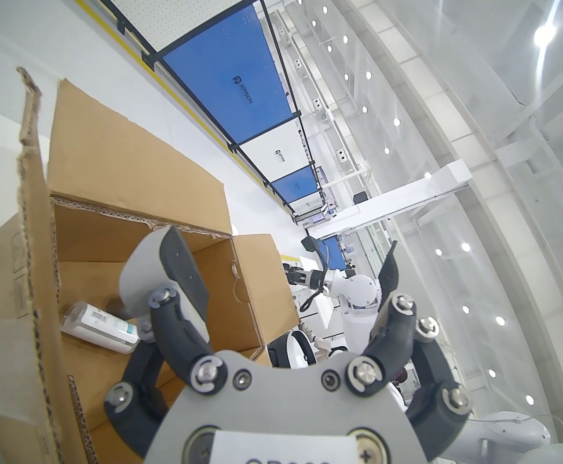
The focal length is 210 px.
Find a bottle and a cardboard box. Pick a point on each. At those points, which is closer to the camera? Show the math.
Bottle: at (86, 323), depth ≈ 24.3 cm
Cardboard box: at (116, 184), depth ≈ 21.6 cm
Depths: 21.6 < 24.3
Closer: cardboard box
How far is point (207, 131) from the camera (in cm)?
252.0
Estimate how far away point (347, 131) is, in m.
7.065
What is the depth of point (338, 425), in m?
0.050
